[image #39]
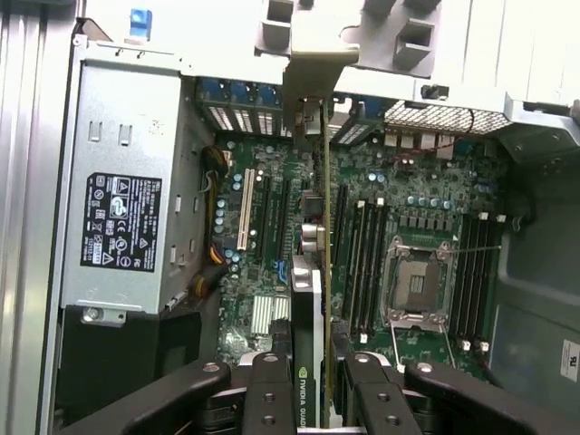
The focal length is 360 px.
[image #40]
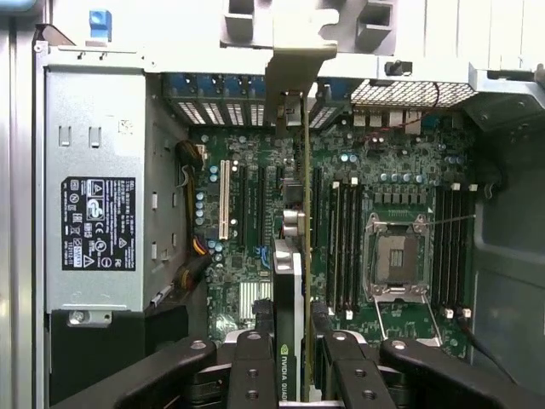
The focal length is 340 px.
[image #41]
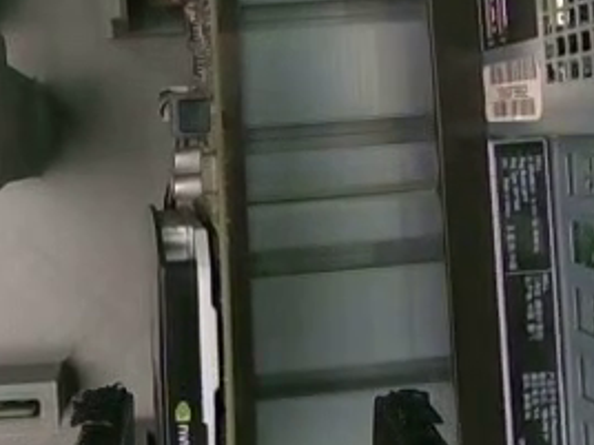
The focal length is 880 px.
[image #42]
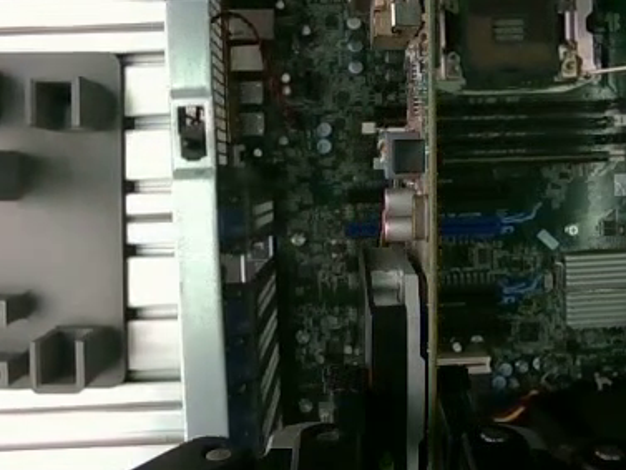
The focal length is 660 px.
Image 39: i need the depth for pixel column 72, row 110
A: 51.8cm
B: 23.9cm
B
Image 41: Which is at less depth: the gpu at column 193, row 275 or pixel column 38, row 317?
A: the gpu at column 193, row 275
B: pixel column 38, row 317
A
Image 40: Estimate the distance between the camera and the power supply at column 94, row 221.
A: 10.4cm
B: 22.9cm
B
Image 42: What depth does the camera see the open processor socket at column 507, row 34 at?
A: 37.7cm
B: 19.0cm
A
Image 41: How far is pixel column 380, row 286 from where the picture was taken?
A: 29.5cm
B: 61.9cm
A
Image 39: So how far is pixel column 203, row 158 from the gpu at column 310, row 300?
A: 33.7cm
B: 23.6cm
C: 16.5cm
B
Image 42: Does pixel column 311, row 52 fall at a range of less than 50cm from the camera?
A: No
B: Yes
B
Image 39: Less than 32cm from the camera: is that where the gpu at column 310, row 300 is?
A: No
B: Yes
B
